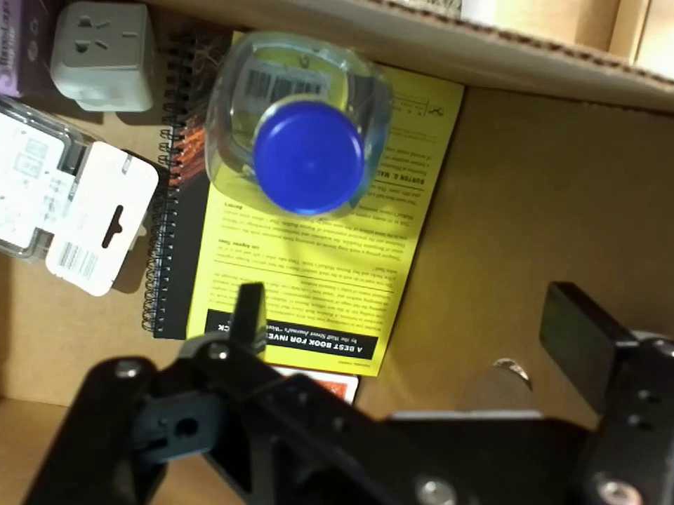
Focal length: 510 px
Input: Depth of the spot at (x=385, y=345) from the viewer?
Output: 36.9 cm
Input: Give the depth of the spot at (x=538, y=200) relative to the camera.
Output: 21.7 cm
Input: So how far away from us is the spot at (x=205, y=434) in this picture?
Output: 11.4 cm
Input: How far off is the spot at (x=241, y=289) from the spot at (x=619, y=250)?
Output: 11.7 cm
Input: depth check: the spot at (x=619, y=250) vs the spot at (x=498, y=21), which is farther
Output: the spot at (x=498, y=21)
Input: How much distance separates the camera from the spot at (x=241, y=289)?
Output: 14.6 cm
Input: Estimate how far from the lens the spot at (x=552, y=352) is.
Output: 15.8 cm
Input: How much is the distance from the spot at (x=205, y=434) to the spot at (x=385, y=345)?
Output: 26.4 cm
